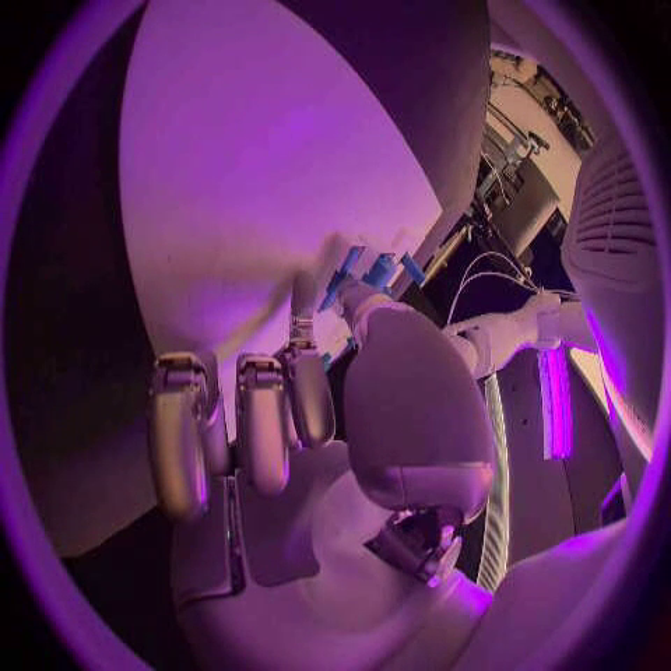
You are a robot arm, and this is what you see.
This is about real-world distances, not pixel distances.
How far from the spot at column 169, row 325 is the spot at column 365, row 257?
roughly 5.1 in
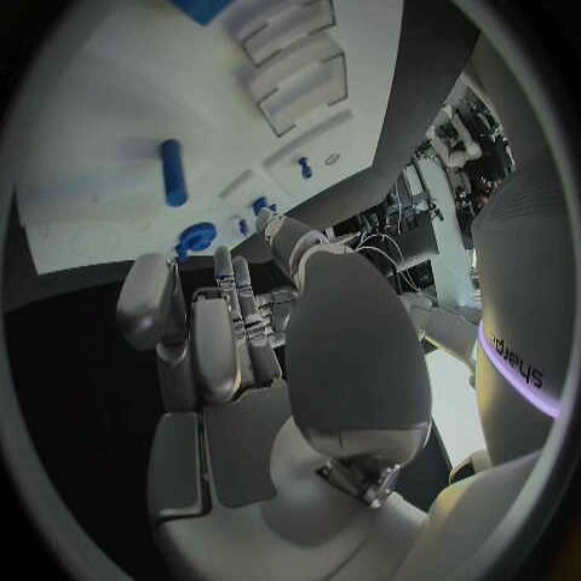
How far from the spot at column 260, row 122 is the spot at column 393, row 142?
roughly 9.4 in
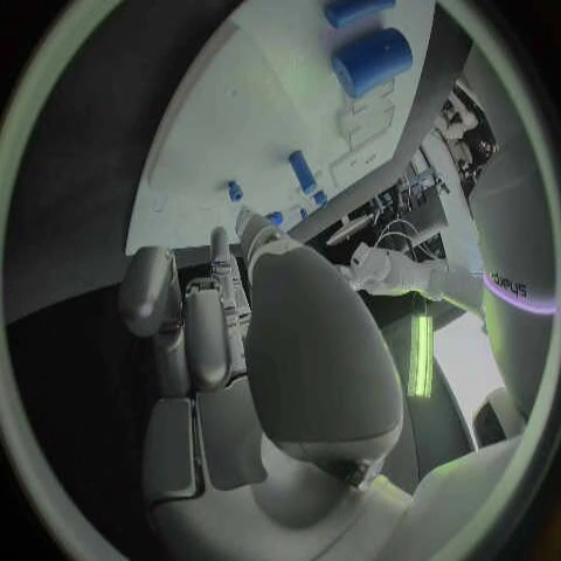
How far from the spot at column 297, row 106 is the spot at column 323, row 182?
roughly 6.8 in
